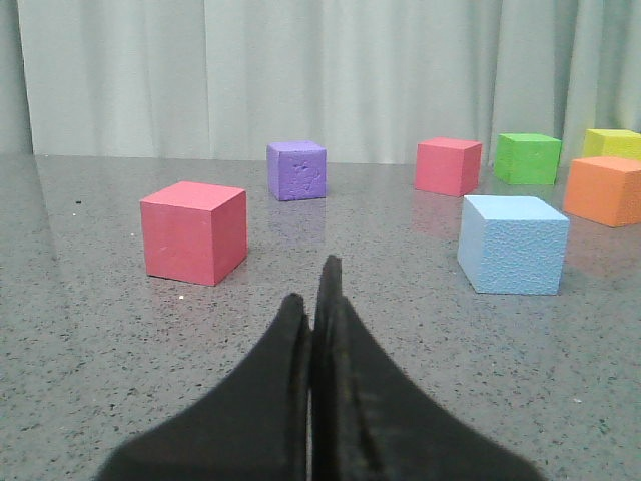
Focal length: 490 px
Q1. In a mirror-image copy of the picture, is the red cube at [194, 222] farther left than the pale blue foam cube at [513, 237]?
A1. No

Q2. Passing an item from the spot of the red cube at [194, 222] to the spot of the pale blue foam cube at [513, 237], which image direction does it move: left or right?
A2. Right

